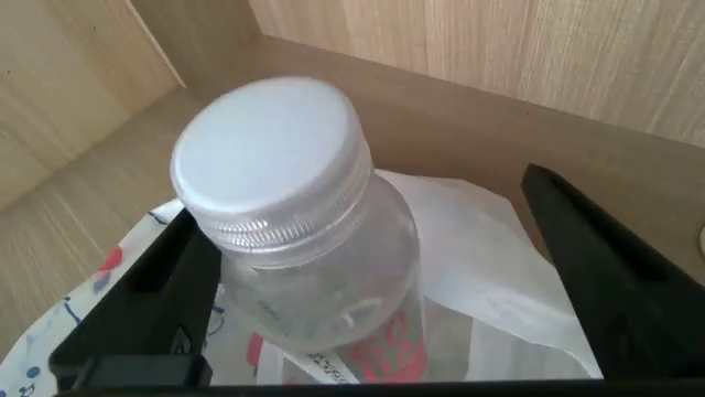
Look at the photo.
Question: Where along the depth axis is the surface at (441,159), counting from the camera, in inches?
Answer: 12.7 in

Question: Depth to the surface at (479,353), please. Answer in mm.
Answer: 205 mm

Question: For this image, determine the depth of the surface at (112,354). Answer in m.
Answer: 0.062 m

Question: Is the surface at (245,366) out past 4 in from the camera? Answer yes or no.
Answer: yes

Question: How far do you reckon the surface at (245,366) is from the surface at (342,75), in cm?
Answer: 33.1 cm

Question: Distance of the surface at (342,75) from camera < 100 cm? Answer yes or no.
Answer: yes

